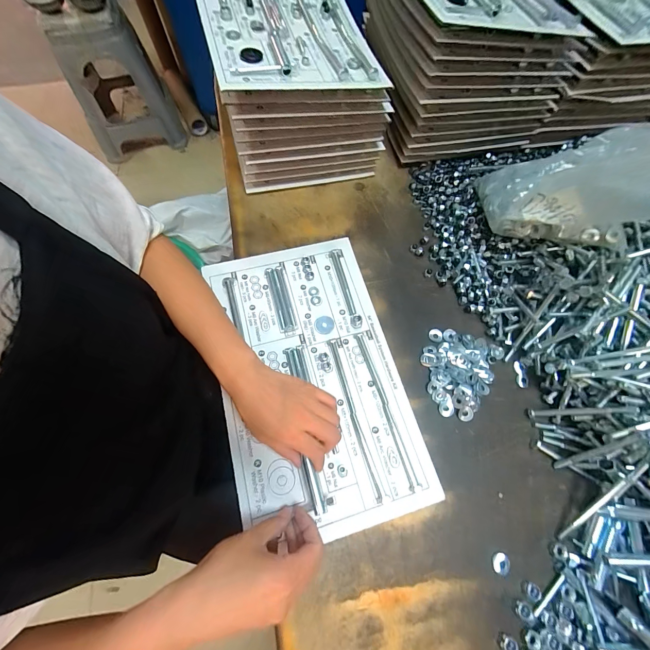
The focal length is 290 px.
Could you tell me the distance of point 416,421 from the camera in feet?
1.289

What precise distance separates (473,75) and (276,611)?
70.8 centimetres

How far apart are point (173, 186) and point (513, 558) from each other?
1.933 metres

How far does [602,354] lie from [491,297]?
0.146 meters

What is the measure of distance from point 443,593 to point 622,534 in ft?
0.729

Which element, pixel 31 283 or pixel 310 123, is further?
pixel 310 123

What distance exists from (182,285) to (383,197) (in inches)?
15.27

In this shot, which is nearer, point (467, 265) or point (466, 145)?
point (467, 265)

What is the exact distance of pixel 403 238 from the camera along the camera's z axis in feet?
1.652

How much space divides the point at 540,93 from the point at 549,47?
0.208 ft

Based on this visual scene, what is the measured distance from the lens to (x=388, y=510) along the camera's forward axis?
347 millimetres

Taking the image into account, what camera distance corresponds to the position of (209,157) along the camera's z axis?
151.7 cm

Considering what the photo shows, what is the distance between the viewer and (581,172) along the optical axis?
1.165ft

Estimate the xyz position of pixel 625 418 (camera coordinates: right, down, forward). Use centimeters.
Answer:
(33.9, 10.6, 33.2)

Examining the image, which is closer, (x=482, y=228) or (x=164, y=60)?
(x=482, y=228)

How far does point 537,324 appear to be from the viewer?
0.399 meters

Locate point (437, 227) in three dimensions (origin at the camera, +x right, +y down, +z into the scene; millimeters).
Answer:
(193, -168, 508)

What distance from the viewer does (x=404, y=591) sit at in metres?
0.325

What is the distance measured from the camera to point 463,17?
0.399 metres

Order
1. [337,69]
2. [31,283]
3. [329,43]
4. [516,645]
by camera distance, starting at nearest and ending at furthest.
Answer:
[31,283]
[516,645]
[337,69]
[329,43]

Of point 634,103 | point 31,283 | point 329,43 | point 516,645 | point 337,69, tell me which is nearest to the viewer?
point 31,283

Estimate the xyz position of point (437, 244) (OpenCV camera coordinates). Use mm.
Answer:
(189, -136, 495)

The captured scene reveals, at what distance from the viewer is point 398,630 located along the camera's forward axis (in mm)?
313
